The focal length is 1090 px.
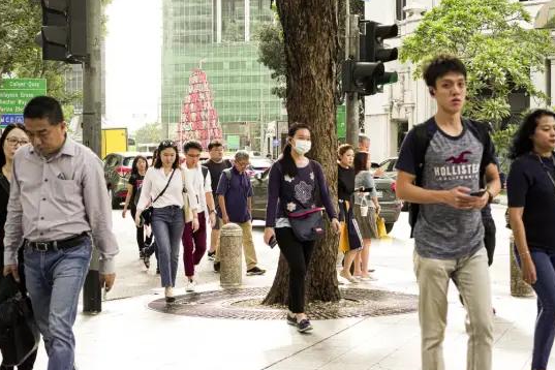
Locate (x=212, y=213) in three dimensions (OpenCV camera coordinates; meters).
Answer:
(-0.86, 0.37, 14.37)

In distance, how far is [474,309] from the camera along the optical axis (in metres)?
5.56

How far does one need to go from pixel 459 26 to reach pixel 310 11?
28.3 meters

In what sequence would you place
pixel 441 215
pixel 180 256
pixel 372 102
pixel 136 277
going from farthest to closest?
pixel 372 102
pixel 180 256
pixel 136 277
pixel 441 215

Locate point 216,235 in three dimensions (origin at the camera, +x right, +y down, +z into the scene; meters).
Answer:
(-0.93, 0.77, 16.72)

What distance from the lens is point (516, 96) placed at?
46.4 metres

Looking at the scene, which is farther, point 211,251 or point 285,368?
point 211,251

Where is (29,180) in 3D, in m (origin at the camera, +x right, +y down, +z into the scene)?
(-1.33, -0.02, 5.88)

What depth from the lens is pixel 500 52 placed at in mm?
37186

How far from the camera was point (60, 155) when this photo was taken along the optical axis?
582 cm

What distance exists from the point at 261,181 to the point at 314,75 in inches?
492

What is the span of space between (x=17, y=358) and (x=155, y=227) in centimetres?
551

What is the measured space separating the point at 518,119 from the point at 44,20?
37475 millimetres

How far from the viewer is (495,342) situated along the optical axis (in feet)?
28.0

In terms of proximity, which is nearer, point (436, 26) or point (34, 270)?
point (34, 270)

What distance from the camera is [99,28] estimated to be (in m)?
10.7

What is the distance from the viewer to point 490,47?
37.1 meters

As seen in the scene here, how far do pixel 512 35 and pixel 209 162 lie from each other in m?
25.6

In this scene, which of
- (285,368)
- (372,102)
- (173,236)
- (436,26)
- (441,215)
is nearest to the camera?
(441,215)

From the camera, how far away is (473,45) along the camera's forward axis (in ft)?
123

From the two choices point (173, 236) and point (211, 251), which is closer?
point (173, 236)

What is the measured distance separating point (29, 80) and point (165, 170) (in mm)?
31276

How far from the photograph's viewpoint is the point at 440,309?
5634mm
